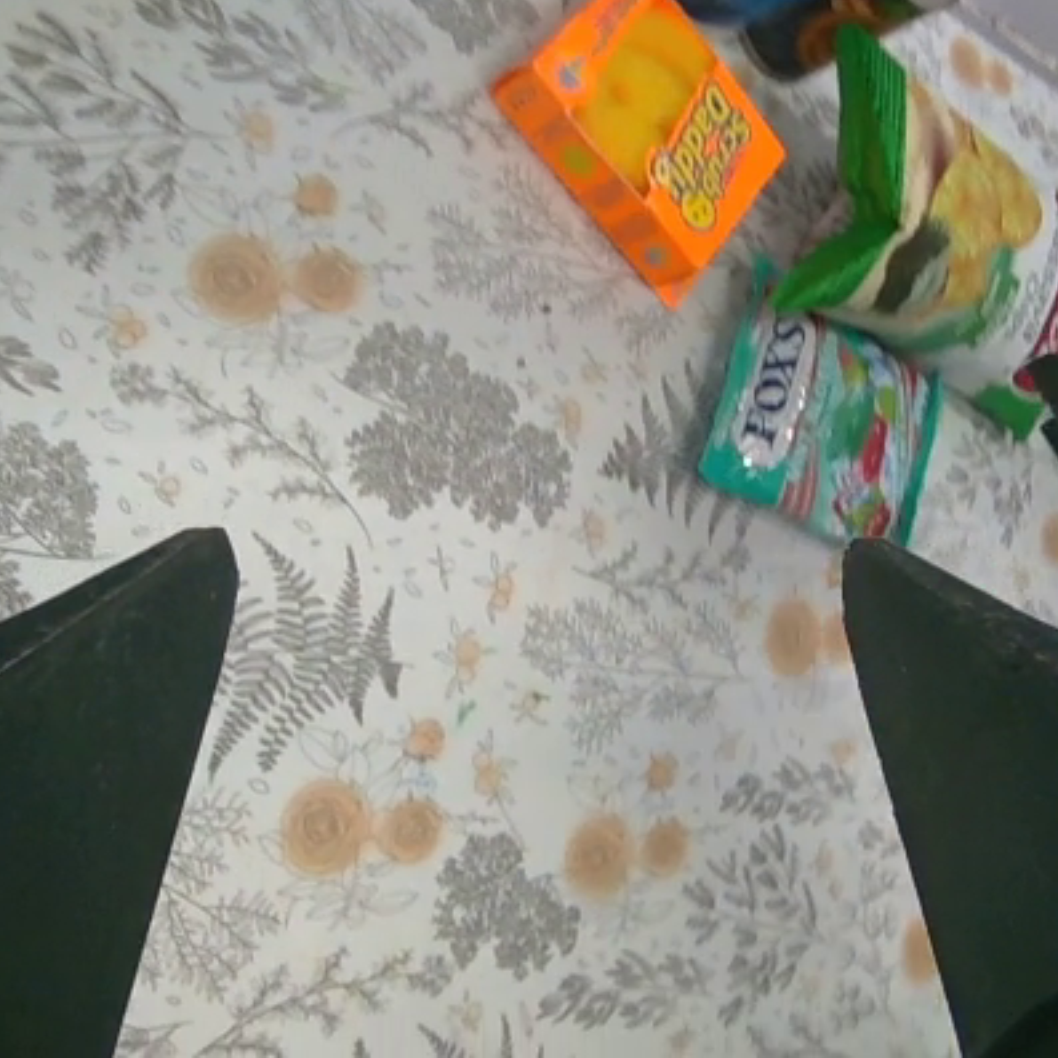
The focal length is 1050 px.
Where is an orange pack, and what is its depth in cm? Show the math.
Position in the image: (627, 99)
Edges: (565, 28), (734, 227)
Size in the image = √((734 − 565)² + (227 − 28)²) = 261 px
True size ≈ 13.5 cm
Distance from the camera = focal length × true size / size in the image = 1050 × 13.5 / 261 = 54.3 cm
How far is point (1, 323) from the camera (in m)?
0.40
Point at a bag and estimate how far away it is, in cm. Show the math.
Position in the image: (952, 257)
Edges: (879, 340), (987, 137)
Size in the image = √((987 − 879)² + (340 − 137)²) = 230 px
True size ≈ 12.7 cm
Distance from the camera = focal length × true size / size in the image = 1050 × 12.7 / 230 = 58.0 cm
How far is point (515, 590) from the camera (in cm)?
50.9
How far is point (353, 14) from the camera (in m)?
0.49
